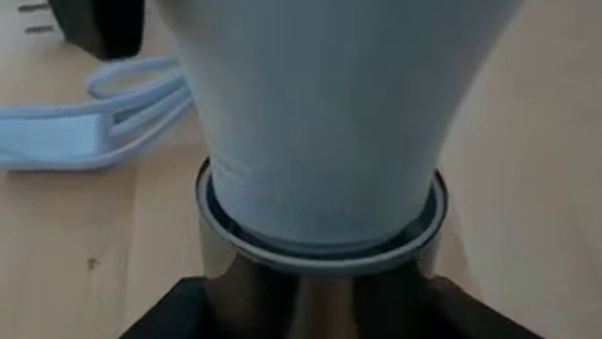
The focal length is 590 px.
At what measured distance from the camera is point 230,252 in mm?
79

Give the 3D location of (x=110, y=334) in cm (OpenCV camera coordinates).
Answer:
(-7.0, 6.1, 21.0)

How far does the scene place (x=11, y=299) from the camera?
0.735 feet

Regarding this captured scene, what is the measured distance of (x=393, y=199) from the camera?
2.90 inches

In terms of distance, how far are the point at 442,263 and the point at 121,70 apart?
0.184 metres

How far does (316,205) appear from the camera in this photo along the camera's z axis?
7.2cm

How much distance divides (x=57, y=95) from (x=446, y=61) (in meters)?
0.277

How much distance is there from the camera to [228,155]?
0.072 m

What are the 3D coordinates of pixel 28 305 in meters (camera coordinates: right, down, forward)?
(-0.107, 0.053, 0.222)

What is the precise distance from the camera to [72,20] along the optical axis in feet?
0.188

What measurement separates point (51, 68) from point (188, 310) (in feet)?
0.878

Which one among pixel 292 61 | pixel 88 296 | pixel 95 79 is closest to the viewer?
pixel 292 61

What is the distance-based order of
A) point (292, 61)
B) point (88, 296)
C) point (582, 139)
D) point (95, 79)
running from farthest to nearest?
1. point (95, 79)
2. point (582, 139)
3. point (88, 296)
4. point (292, 61)

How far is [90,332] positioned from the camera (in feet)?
0.695

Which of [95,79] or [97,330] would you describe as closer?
[97,330]

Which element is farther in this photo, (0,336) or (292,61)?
(0,336)

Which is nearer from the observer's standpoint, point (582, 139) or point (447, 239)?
point (447, 239)

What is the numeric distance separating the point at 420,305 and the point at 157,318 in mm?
39

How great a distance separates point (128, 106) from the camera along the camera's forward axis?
26.5 cm

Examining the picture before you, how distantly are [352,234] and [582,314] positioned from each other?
0.156m

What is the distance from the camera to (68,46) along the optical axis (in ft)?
1.065

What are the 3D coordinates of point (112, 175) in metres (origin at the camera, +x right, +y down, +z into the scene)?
(-0.085, 0.003, 0.260)
